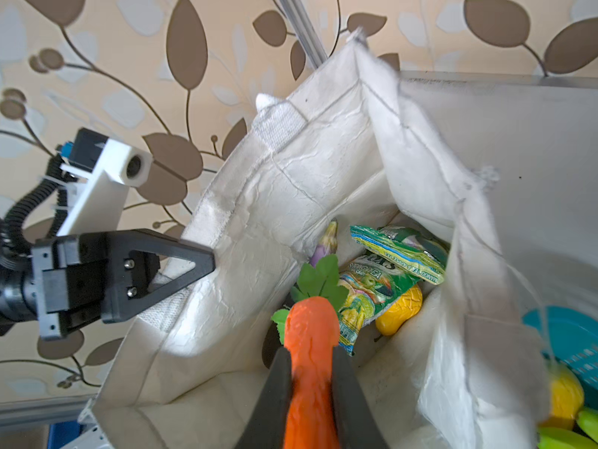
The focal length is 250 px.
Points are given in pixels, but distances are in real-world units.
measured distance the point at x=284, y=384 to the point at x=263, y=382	30.3 centimeters.
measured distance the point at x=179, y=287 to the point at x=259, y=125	14.3 centimeters.
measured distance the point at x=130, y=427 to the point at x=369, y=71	30.8 centimeters.
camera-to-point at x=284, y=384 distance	7.4 centimeters.
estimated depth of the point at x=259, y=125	20.5 centimeters.
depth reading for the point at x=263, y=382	33.5 centimeters.
